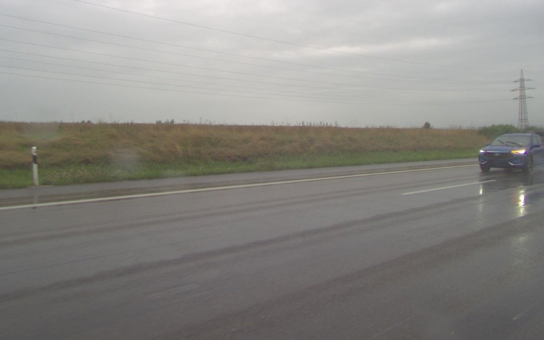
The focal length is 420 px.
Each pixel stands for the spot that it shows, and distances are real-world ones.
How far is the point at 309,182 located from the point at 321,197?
3.19 metres

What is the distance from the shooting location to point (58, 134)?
59.2ft

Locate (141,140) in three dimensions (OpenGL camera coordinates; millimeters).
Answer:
(-5929, 1285, -19008)

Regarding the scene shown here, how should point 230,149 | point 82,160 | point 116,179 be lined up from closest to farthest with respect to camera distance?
point 116,179 → point 82,160 → point 230,149

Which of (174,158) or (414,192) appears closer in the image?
(414,192)

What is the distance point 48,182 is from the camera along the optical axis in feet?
42.5

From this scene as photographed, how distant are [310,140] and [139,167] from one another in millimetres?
12112

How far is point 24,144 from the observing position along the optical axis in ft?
51.9

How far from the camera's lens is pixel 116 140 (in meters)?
18.0

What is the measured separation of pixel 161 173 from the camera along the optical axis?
14.9 meters

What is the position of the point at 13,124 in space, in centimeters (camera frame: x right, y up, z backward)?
(-1287, 217, -2049)

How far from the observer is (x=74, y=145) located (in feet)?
54.9

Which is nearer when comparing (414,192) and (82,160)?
(414,192)

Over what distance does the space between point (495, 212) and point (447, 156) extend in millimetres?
21743

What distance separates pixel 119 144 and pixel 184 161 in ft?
9.44

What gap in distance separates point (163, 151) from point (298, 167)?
6105mm

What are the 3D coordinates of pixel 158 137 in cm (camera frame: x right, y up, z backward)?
(-547, 153, -2021)

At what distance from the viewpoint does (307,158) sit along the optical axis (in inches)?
916

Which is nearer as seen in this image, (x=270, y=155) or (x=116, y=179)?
(x=116, y=179)

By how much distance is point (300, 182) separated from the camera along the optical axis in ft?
42.8

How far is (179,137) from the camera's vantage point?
20726 millimetres

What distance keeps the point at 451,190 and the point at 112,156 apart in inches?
490

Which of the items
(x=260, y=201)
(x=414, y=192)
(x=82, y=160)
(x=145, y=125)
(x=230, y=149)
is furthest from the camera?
(x=145, y=125)
